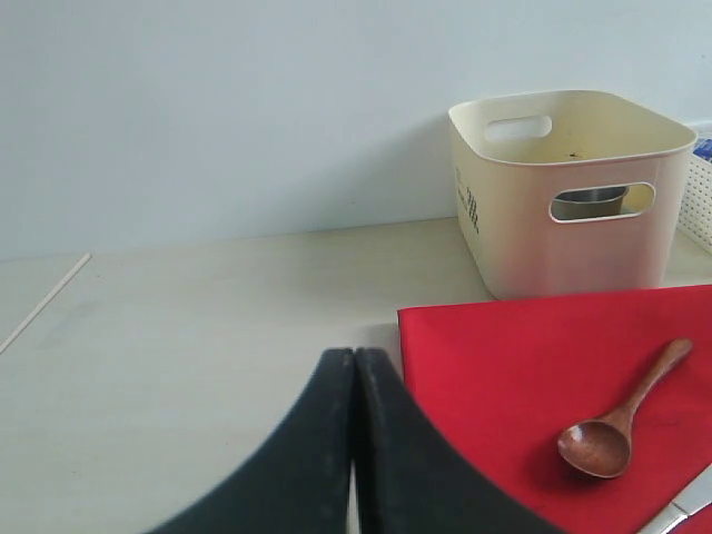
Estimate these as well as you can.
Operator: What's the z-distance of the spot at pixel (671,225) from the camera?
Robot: 45.7 centimeters
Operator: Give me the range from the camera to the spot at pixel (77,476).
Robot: 37.5 centimeters
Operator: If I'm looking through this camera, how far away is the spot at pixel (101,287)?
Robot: 61.9 centimeters
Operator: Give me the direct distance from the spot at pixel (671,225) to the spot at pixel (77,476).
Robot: 48.9 centimeters
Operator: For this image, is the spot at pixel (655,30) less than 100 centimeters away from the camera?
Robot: Yes
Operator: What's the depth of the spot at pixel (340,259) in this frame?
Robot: 61.9 centimeters
